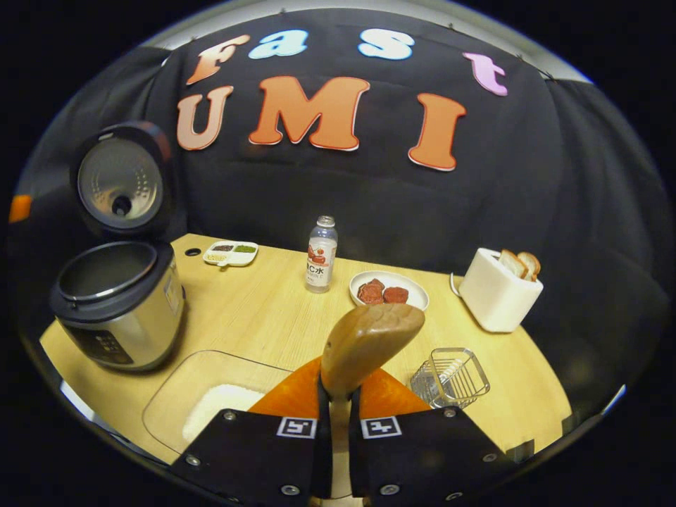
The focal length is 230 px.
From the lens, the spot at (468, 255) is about 69.9 cm away.
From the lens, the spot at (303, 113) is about 54.6 cm away.
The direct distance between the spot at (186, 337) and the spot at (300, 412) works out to 35.3 cm.
